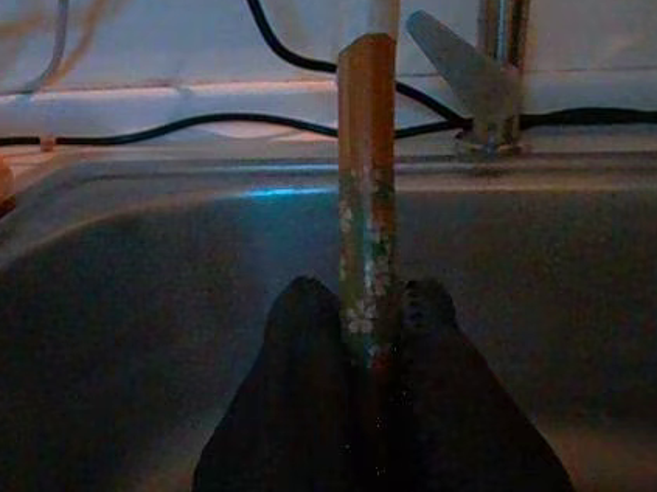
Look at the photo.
**Which object has the greater depth, the chopstick near (365, 191) or point (514, 435)?**
The chopstick near (365, 191)

**Which object has the greater depth, point (160, 112) or point (517, 232)?**
Point (160, 112)

**Which object has the greater depth, point (266, 148) or point (69, 367)?**
Point (266, 148)

**Which object has the greater depth, point (61, 42) or point (549, 200)?**
Point (61, 42)

**How far does the chopstick near (365, 191) sit from point (549, 200) (centimetres)? Round it.**
Approx. 27cm

**I need the actual distance from point (514, 435) to point (160, 112), not the on-screen one. Answer in centimetres. Round it.**
Approx. 41cm

